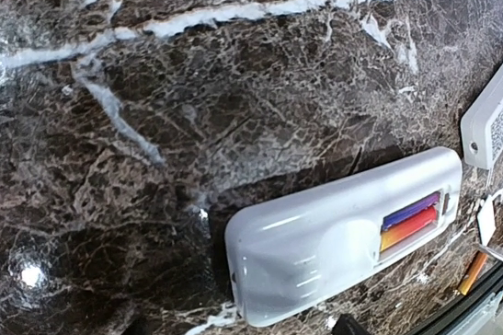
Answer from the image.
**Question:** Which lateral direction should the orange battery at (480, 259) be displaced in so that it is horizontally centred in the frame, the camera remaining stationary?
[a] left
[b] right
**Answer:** a

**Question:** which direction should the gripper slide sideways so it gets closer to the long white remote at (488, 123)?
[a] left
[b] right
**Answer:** b

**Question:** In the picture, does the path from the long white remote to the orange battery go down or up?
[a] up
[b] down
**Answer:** b

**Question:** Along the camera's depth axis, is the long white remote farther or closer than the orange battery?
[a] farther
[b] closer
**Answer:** b

